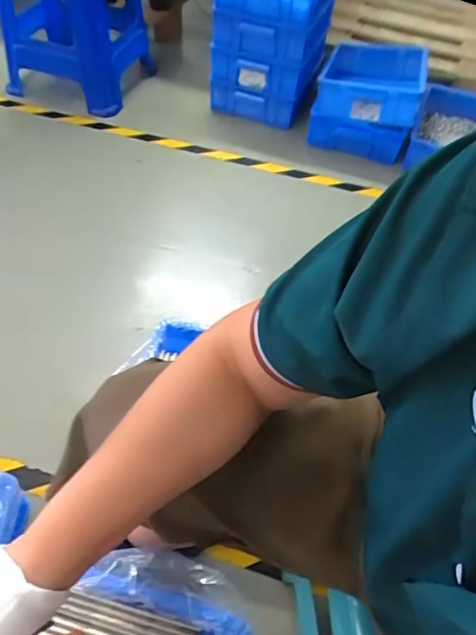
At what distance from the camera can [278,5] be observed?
1151mm

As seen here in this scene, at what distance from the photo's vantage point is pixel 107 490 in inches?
13.45

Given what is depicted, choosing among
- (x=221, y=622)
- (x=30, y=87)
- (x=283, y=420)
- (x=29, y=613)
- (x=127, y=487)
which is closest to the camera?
(x=29, y=613)

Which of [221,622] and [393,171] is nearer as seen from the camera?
[221,622]

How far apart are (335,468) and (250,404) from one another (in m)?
0.126

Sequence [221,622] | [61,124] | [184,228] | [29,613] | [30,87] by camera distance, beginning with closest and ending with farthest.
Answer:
[29,613], [221,622], [184,228], [61,124], [30,87]

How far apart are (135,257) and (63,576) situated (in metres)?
1.026

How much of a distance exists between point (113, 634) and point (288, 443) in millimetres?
436

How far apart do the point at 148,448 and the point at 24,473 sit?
61.5 centimetres

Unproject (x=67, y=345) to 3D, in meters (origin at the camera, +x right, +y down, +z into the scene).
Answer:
(-0.408, 0.067, 1.170)

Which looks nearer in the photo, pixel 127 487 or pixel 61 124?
pixel 127 487

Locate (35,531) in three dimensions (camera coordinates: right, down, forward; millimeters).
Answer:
(-129, 137, 311)

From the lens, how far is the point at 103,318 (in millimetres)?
1185

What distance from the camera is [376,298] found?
0.261 metres

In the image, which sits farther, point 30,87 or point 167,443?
point 30,87

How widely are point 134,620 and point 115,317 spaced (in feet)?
2.239

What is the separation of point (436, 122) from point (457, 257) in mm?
1529

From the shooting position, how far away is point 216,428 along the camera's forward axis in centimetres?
38.6

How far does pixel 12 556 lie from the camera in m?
0.303

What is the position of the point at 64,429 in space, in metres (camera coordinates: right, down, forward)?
(-0.396, 0.255, 1.113)

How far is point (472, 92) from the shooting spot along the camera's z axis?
1573 mm

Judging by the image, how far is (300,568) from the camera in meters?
0.497

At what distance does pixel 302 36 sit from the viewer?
4.032 ft
